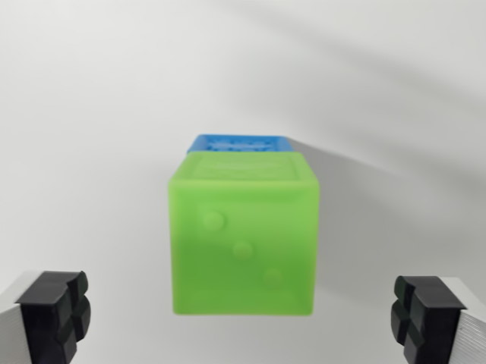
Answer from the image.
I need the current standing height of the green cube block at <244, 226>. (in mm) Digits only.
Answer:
103
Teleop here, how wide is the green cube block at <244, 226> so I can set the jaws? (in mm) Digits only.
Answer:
52
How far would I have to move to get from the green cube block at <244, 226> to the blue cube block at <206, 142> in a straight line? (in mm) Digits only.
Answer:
84
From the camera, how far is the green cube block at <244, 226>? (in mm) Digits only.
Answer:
136
